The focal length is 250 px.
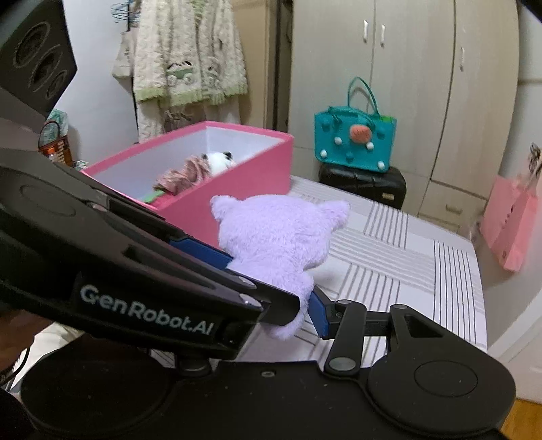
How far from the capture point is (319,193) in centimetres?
47.7

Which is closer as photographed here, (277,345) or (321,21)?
(277,345)

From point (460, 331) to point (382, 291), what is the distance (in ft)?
0.405

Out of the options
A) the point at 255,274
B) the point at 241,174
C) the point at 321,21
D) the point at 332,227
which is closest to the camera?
the point at 255,274

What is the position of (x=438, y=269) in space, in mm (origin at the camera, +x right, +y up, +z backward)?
(261, -52, -319)

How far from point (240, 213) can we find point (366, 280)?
8.36 inches

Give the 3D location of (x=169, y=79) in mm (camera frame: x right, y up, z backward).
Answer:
(-394, 633, -829)

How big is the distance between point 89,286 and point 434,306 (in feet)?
1.140

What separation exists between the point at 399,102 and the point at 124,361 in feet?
3.811

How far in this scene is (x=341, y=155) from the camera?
91.9 cm

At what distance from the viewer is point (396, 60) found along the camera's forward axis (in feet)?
2.466

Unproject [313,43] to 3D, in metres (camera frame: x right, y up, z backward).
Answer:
(0.201, 0.826, -0.845)

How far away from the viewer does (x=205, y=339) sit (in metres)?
0.066

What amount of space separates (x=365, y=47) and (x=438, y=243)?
2.937 ft

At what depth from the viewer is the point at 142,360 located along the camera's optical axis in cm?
5.4

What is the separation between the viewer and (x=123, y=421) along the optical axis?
32 millimetres

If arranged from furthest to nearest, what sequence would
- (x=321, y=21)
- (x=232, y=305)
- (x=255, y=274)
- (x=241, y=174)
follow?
(x=321, y=21)
(x=241, y=174)
(x=255, y=274)
(x=232, y=305)

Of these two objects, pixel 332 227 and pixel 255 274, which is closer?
pixel 255 274

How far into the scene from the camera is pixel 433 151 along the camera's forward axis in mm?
900

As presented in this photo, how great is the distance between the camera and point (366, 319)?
9.5cm

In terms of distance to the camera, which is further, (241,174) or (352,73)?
(352,73)

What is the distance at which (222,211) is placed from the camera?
184mm

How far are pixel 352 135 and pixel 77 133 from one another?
4.689ft
